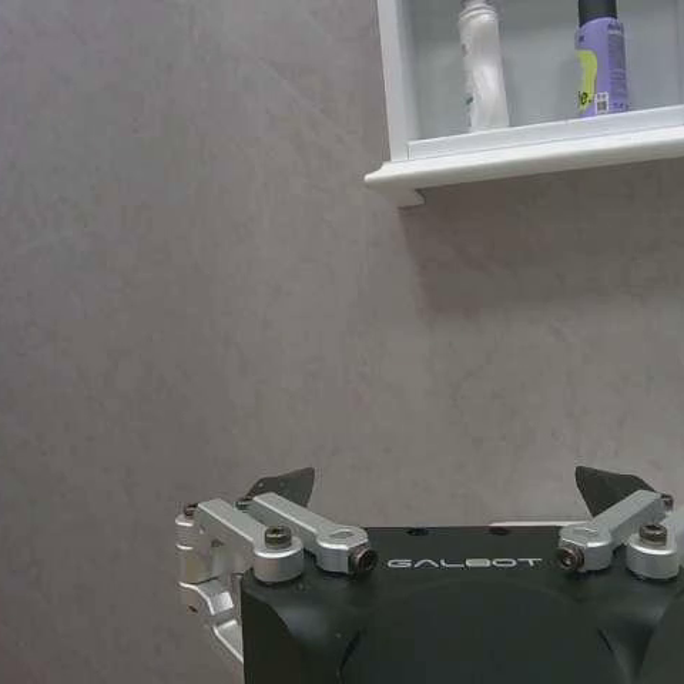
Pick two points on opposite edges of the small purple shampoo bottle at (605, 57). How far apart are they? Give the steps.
True size ≈ 4.0 cm
Edge pixels: (581, 59), (625, 57)
Size in the image = sqrt((625 - 581)^2 + (59 - 57)^2) = 44 px
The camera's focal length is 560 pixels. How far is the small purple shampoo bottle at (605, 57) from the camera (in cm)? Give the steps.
Distance from the camera = focal length * true size / size in the image = 560 * 4.0 / 44 = 50.9 cm
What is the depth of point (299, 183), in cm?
64.5
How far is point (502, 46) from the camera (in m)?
0.586
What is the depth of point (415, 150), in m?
0.513
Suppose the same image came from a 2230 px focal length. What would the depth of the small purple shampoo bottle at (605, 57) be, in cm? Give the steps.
Distance from the camera = focal length * true size / size in the image = 2230 * 4.0 / 44 = 202.7 cm
